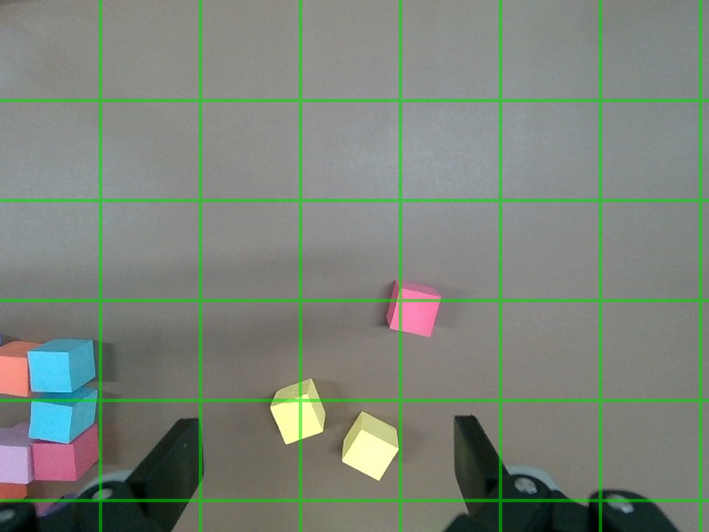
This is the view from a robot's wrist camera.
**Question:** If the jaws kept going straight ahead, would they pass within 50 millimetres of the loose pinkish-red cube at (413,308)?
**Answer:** No.

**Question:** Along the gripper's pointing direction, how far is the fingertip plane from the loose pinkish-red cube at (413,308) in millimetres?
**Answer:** About 423 millimetres, forward only.

